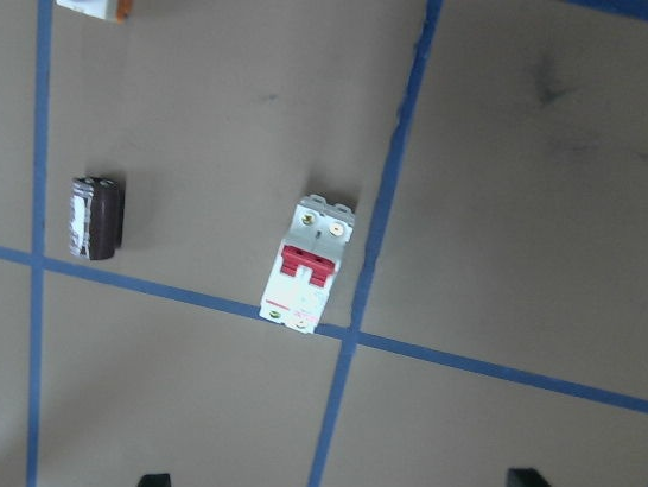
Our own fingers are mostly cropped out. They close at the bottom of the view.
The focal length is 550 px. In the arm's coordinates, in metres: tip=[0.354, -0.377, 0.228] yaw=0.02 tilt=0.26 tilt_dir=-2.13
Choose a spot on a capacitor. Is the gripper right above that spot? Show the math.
Capacitor: at (96, 196)
Going straight down, the gripper lands at: (358, 264)
Gap right in the picture ≈ -0.170 m
Gap up in the picture ≈ 0.048 m
Picture right, in the arm's axes = (cos(yaw), sin(yaw)) = (cos(0.02), sin(0.02)) = (1.000, 0.020)
Picture up, in the arm's axes = (-sin(yaw), cos(yaw)) = (-0.020, 1.000)
Move = gap right * picture right + gap up * picture up = -0.170 * (1.000, 0.020) + 0.048 * (-0.020, 1.000) = (-0.171, 0.045) m
Goal = tip + move = (0.354, -0.377) + (-0.171, 0.045) = (0.183, -0.332) m
Length of the move = sqrt((-0.171)^2 + 0.045^2) = 0.177 m
Lined up (within 0.02 m)? 0.177 >= 0.02, so no
